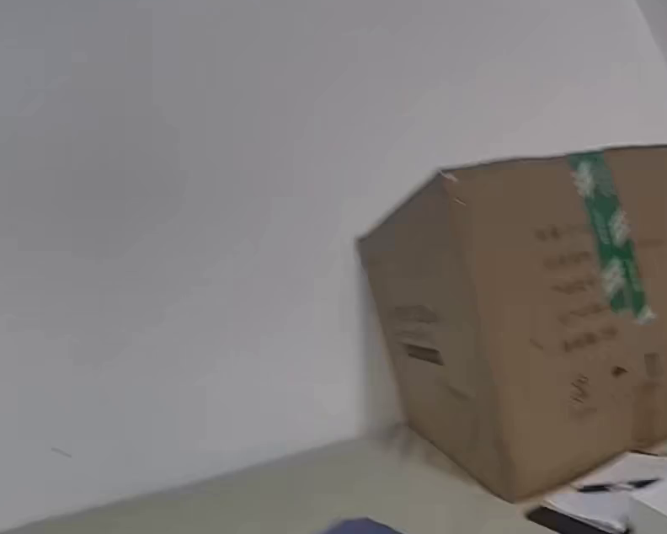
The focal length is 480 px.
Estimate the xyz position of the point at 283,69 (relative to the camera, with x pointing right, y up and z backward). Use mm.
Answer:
(-129, 568, -1309)

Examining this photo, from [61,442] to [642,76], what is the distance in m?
2.322

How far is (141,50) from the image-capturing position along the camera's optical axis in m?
1.256

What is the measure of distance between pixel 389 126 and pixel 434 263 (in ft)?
2.224

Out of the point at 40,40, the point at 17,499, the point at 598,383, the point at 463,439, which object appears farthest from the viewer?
the point at 40,40

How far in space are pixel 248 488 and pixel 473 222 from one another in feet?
2.472

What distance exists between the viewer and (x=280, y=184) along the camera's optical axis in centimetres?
126.6

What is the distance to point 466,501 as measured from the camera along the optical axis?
68.5 centimetres

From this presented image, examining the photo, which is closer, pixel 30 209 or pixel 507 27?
pixel 30 209

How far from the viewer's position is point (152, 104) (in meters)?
1.240

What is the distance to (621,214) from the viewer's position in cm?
71.0

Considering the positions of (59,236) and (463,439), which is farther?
(59,236)

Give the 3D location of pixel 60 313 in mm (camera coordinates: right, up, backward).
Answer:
(-717, -94, -1127)

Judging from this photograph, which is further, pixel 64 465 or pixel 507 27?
pixel 507 27

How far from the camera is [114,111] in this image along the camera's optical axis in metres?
1.222

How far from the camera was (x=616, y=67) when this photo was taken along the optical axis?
152.6 centimetres

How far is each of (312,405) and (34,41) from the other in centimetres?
137.9

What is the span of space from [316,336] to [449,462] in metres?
0.492

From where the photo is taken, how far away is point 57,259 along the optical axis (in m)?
1.145

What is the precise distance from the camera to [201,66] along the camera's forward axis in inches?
50.20

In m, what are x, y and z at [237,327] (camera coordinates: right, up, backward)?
(-0.243, -0.150, -1.199)

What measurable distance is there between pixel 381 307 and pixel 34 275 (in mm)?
923

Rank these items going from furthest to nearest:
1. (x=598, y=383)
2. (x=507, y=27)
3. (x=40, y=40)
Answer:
(x=507, y=27) > (x=40, y=40) > (x=598, y=383)
